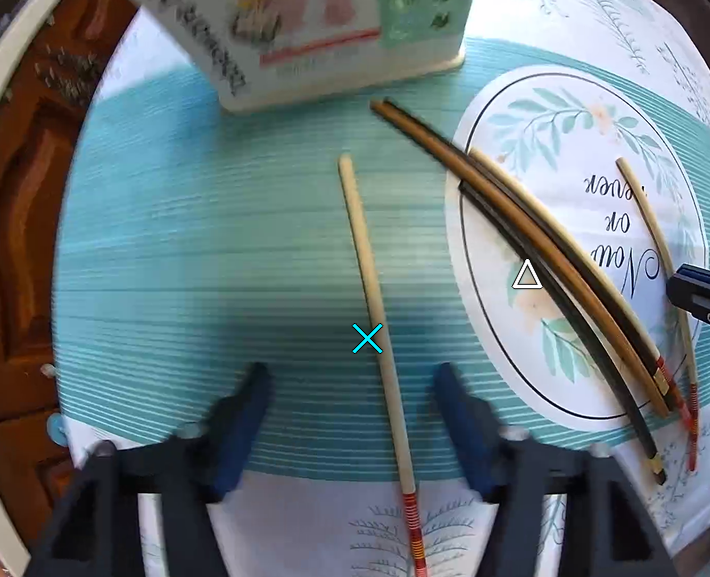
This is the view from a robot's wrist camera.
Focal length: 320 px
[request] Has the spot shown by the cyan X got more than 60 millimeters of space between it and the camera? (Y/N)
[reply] Y
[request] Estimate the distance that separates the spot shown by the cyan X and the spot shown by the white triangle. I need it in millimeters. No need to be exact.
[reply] ~73 millimeters
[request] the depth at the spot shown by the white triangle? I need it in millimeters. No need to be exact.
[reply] ~121 millimeters
